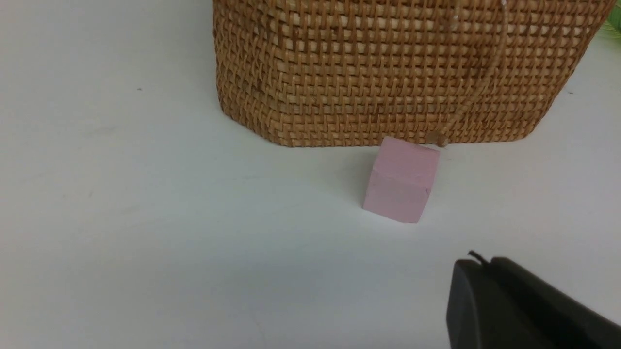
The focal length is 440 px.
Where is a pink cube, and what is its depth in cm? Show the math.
Pixel: (406, 161)
Edge pixels: (390, 217), (412, 144)
Apparent span = sqrt((412 - 390)**2 + (217 - 144)**2) = 76 px
True span ~ 4.6 cm
Distance = focal length * true span / apparent span = 440 * 4.6 / 76 = 26.6 cm
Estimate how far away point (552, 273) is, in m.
0.253
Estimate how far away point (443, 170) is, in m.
0.304
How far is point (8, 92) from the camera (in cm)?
31.6
